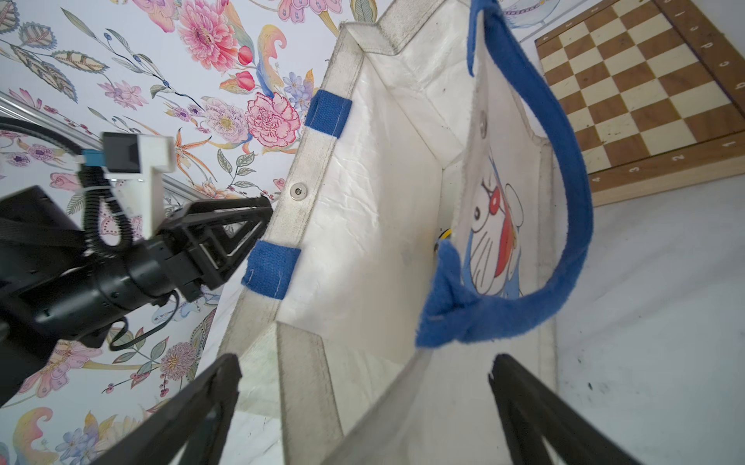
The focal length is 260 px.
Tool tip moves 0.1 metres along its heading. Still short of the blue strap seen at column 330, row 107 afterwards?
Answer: yes
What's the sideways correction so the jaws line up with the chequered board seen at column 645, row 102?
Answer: right 0.259 metres
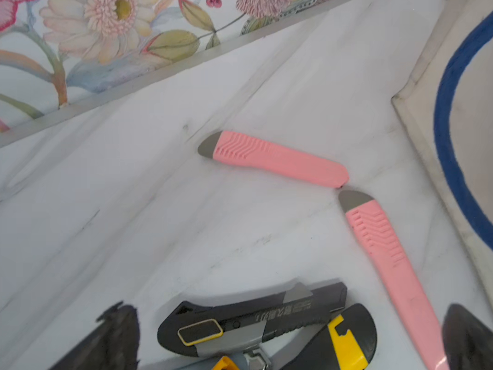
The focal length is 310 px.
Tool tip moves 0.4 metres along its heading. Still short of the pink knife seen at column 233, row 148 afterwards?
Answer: no
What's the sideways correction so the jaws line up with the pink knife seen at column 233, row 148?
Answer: left 0.061 metres
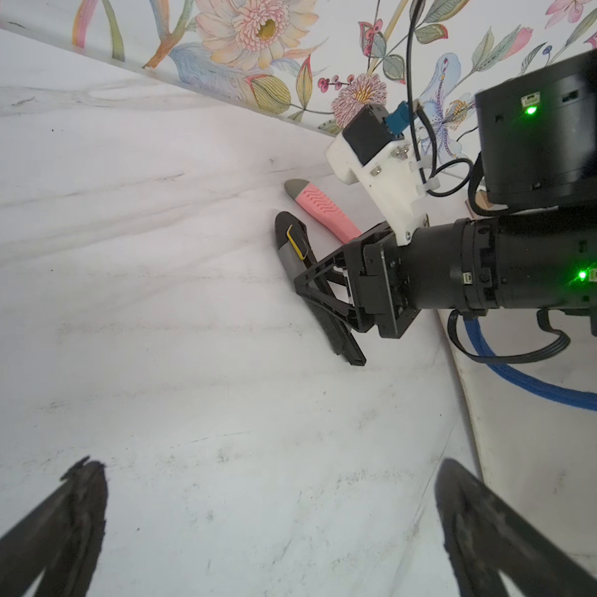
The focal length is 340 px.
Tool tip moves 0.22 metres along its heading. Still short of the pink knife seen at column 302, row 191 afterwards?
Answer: yes
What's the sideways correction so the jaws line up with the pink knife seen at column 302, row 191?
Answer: right 0.032 metres
